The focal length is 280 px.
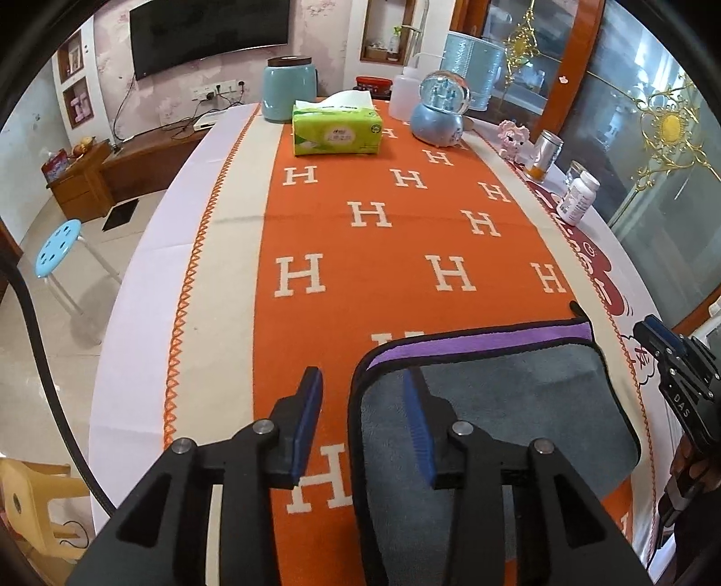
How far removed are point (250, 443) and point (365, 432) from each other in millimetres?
118

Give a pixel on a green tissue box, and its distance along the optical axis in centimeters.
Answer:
[336, 131], 34.5 centimeters

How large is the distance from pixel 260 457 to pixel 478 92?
0.707 m

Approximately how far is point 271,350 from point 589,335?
0.339 m

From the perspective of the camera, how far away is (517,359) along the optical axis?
0.217 metres

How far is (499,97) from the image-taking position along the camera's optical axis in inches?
36.06

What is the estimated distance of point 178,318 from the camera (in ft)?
0.695

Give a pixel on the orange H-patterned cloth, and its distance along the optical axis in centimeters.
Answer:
(383, 235), 29.2 centimeters

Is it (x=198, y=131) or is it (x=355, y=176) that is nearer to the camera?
(x=355, y=176)

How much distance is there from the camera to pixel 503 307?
25.8 centimetres

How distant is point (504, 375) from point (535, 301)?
115 millimetres

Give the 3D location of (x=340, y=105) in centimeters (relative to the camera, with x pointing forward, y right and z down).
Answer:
(35.0, -2.9, -31.1)

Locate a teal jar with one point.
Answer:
(289, 88)

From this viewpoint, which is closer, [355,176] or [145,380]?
[145,380]

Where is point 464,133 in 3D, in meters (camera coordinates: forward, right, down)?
(0.529, 0.249, -0.406)

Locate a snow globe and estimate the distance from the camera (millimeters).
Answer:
(440,113), 395 millimeters

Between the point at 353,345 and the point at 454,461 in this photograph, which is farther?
the point at 353,345

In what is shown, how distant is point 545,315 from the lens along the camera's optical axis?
259mm

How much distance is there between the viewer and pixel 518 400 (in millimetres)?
195

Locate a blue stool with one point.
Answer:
(59,248)

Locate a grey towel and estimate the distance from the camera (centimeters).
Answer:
[509, 406], 19.2 centimeters

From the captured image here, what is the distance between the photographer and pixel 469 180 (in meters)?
0.390

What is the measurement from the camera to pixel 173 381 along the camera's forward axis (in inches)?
7.18
